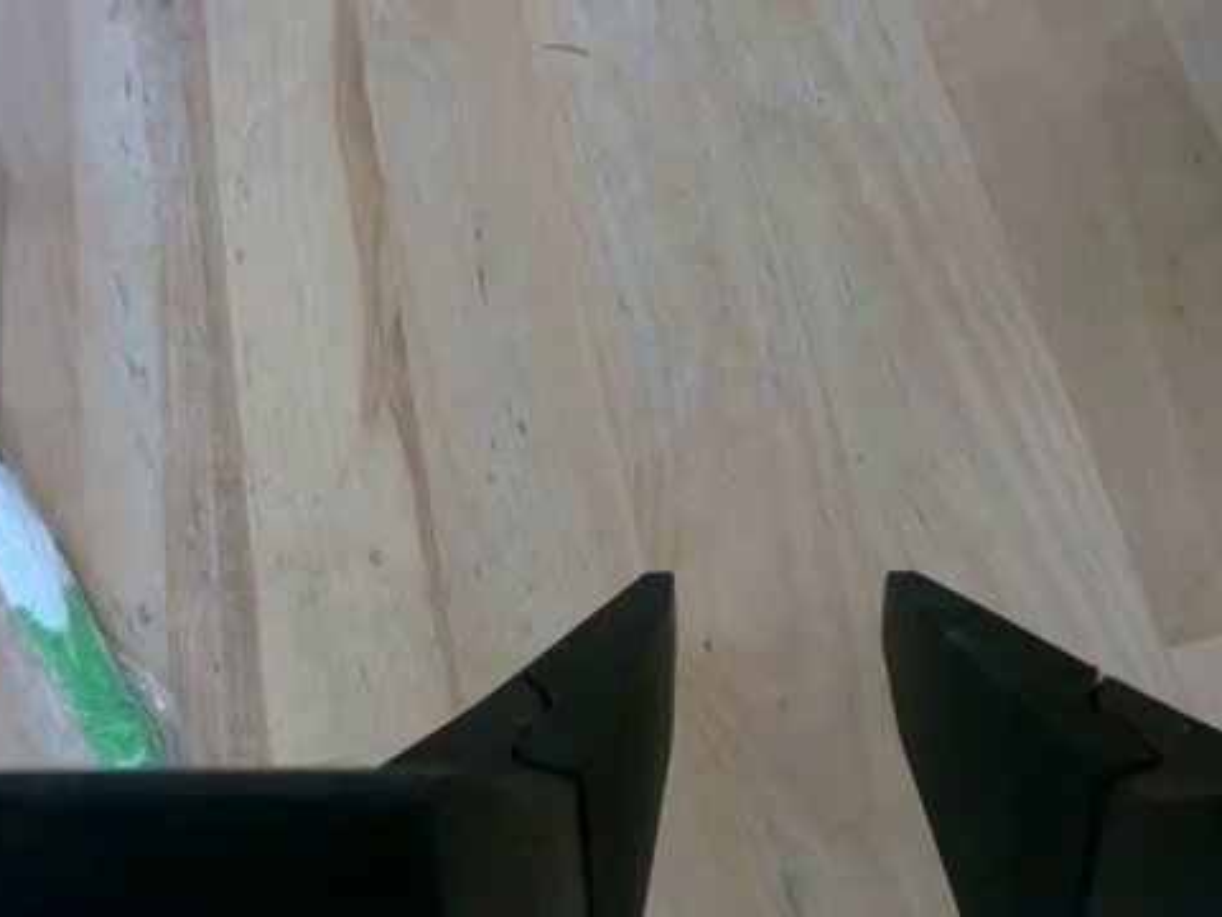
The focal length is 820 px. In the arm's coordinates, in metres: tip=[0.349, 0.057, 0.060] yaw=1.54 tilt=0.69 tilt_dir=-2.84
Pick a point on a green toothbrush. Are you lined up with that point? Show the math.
Green toothbrush: at (14, 548)
Spot straight below the gripper: (825, 635)
Offset right in the image: about -0.196 m
Offset up in the image: about 0.022 m
Image right, in the arm's axes = (cos(yaw), sin(yaw)) = (cos(1.54), sin(1.54)) = (0.031, 1.000)
Image up, in the arm's axes = (-sin(yaw), cos(yaw)) = (-1.000, 0.031)
Move = offset right * image right + offset up * image up = -0.196 * (0.031, 1.000) + 0.022 * (-1.000, 0.031) = (-0.028, -0.195) m
Goal = tip + move = (0.349, 0.057) + (-0.028, -0.195) = (0.321, -0.138) m
Distance to move = sqrt((-0.028)^2 + (-0.195)^2) = 0.197 m
Lined up (within 0.02 m)? 0.197 >= 0.02, so no
